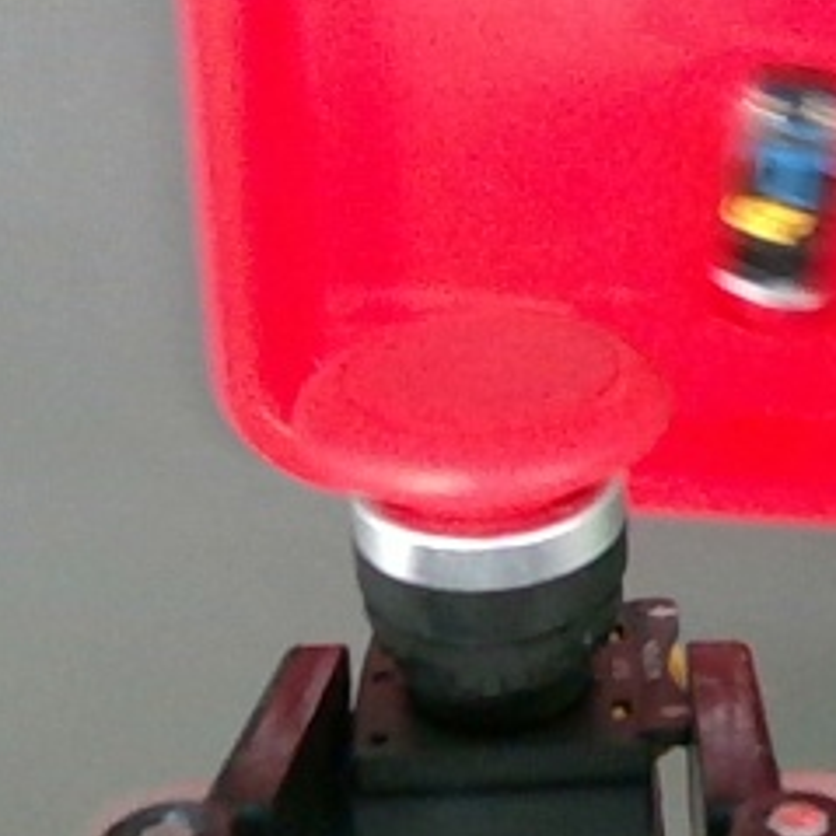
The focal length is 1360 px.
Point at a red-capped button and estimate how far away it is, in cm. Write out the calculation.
Position in the image: (473, 418)
Edges: (315, 473), (644, 364)
Apparent span = sqrt((644 - 315)**2 + (473 - 364)**2) = 347 px
Actual span ~ 3.7 cm
Distance = focal length * actual span / apparent span = 1360 * 3.7 / 347 = 14.5 cm
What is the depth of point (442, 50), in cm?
40.6
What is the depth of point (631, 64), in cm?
40.3
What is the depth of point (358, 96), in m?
0.413
